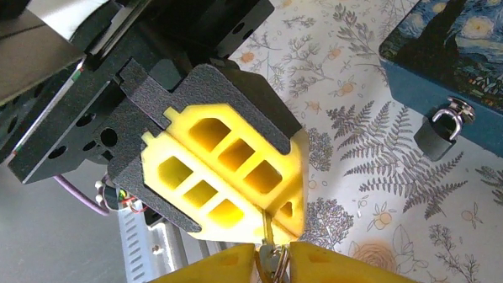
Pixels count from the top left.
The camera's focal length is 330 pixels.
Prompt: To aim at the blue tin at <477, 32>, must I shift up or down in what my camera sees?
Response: up

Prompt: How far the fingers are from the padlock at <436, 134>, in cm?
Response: 24.8cm

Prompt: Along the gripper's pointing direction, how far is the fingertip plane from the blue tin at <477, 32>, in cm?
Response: 20.5cm

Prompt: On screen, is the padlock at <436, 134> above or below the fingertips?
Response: above

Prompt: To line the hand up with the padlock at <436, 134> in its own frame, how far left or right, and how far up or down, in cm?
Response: right by 14.9cm; down by 5.2cm

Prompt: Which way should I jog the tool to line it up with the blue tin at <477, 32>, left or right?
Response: right

